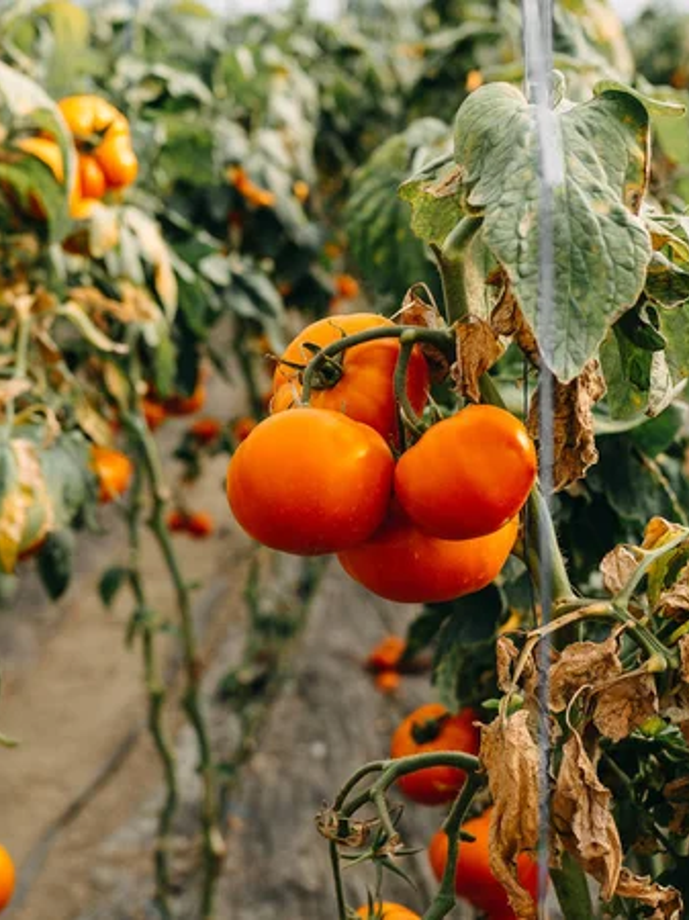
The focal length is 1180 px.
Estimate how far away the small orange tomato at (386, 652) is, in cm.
265.8
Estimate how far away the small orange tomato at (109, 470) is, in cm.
148.7
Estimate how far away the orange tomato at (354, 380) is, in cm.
63.5
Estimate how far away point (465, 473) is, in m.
0.576
